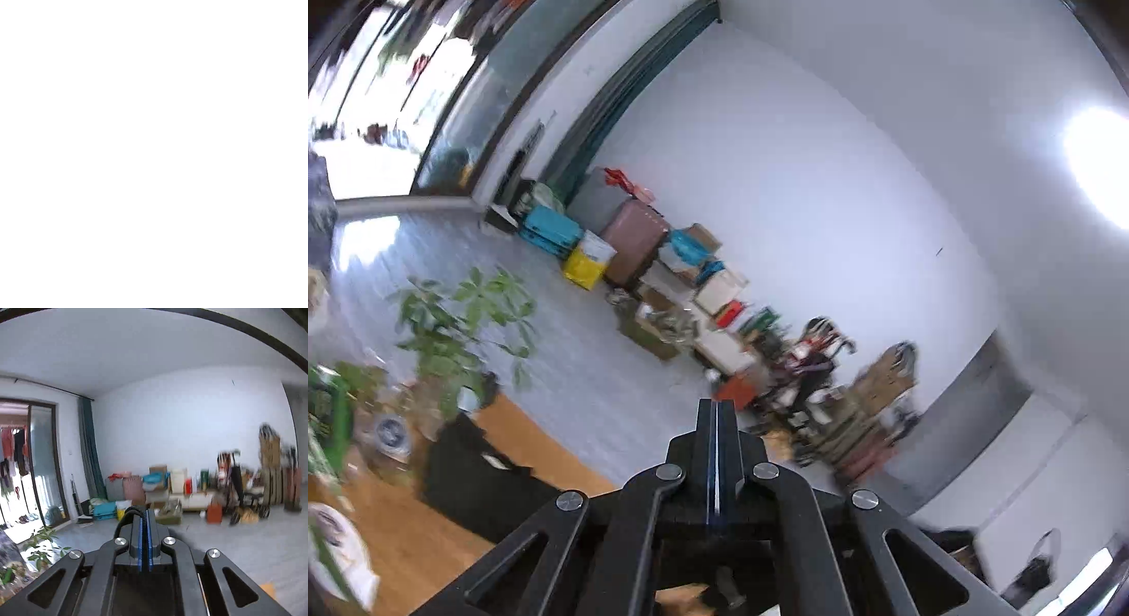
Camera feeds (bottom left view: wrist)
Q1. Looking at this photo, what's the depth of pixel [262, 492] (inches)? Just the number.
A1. 72.5

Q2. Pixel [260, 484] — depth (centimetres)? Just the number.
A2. 200.3

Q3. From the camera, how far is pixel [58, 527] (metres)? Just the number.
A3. 2.045

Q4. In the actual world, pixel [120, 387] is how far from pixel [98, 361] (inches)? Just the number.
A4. 39.4

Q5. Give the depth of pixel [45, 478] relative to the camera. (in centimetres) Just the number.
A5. 221.5

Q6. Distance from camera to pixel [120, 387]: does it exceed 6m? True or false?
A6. false

